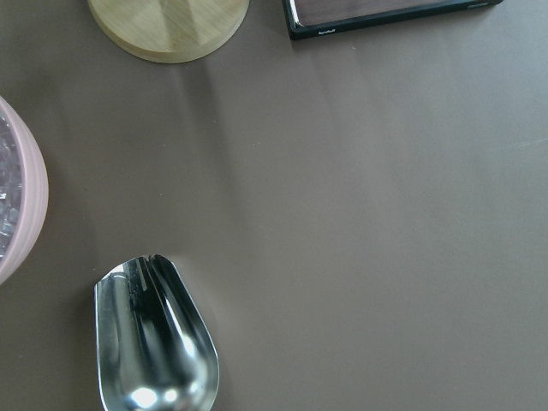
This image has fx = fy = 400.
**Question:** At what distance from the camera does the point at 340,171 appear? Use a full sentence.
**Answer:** Relative to the camera, the point at 340,171 sits at a depth of 37.0 cm.

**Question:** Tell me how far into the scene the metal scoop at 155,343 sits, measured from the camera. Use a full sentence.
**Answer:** The depth of the metal scoop at 155,343 is 33.1 cm.

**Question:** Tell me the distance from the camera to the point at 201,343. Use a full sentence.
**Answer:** The point at 201,343 has a depth from the camera of 33.1 cm.

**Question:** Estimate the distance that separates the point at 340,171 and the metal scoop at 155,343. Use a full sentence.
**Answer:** The point at 340,171 and the metal scoop at 155,343 sit about 22.2 cm from each other.

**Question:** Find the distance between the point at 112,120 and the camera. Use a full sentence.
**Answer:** Measured from the camera, the point at 112,120 is 36.3 cm away.

